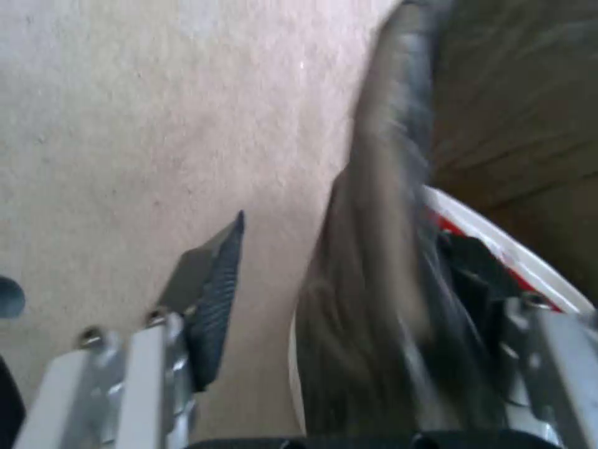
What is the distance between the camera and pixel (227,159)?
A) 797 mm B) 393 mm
B
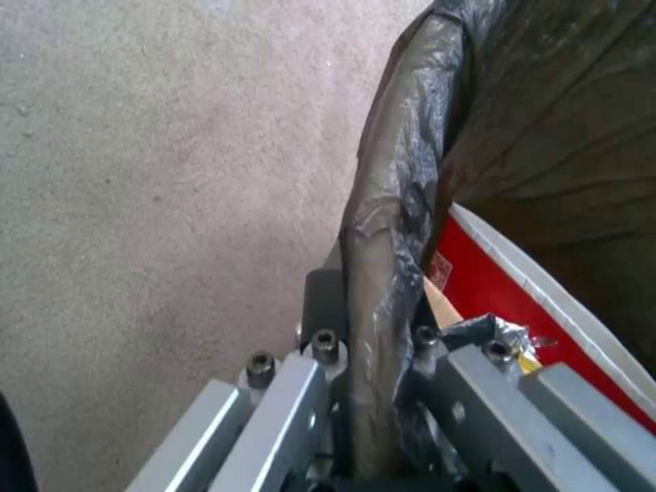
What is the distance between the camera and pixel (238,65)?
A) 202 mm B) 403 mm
B
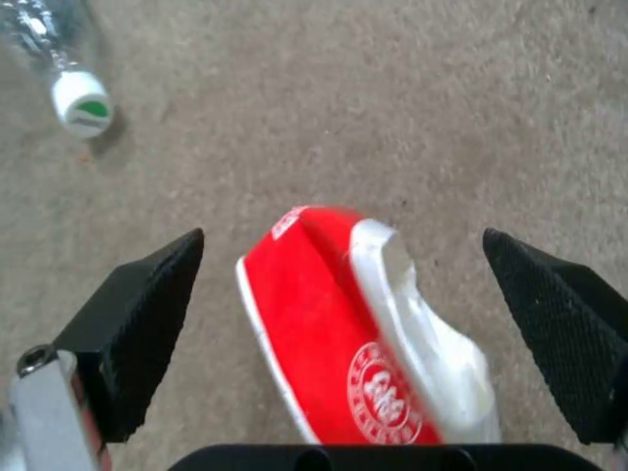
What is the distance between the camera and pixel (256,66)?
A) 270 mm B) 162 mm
A
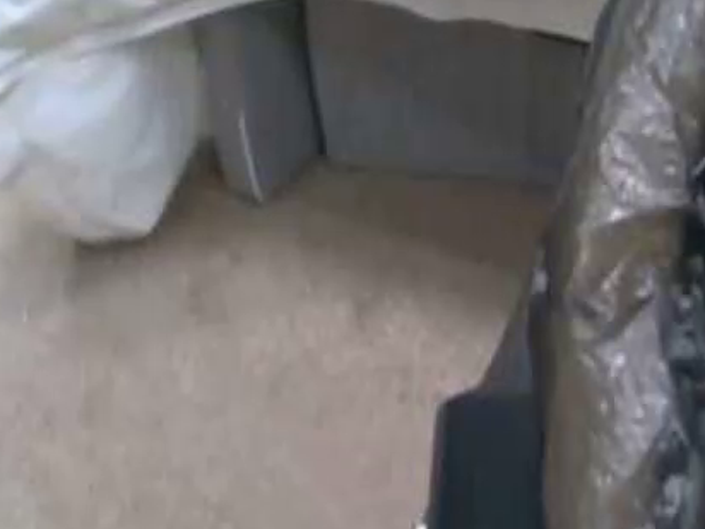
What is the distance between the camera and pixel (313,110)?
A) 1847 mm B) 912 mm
B
